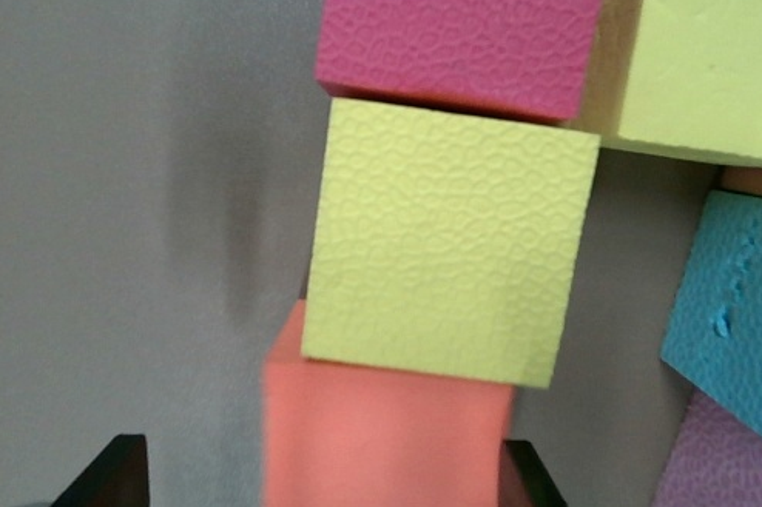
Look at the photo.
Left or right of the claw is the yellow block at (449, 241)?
right

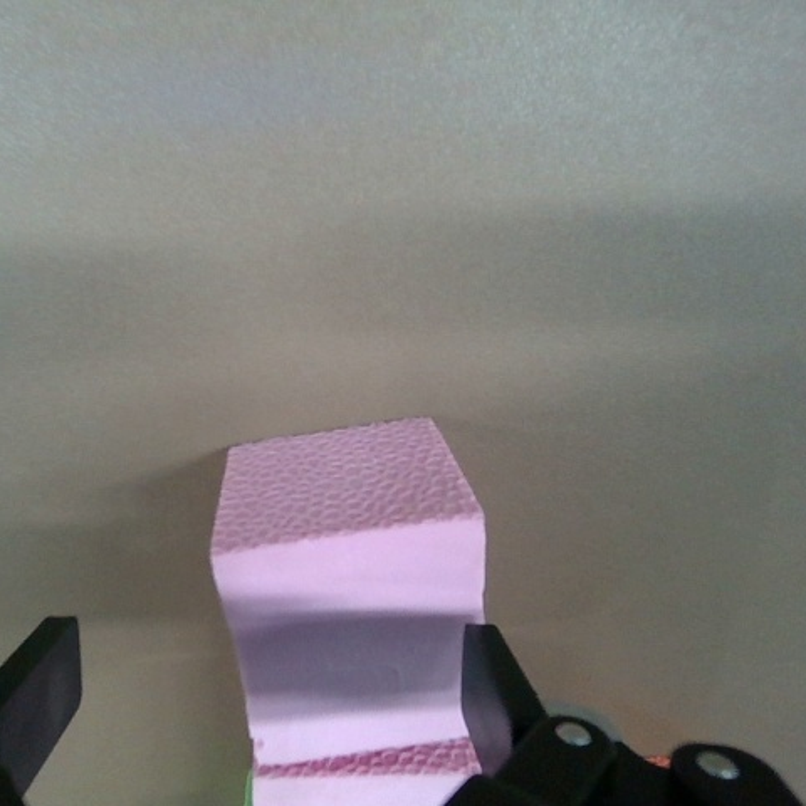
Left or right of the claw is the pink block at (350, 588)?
right

